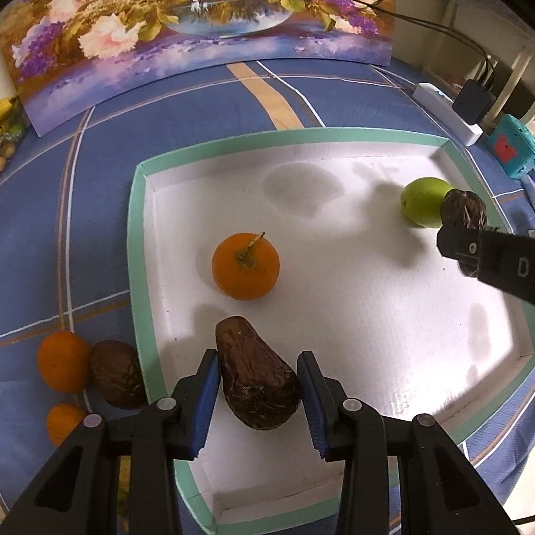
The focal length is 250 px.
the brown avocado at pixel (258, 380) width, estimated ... 0.029 m
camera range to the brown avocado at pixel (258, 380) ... 0.094 m
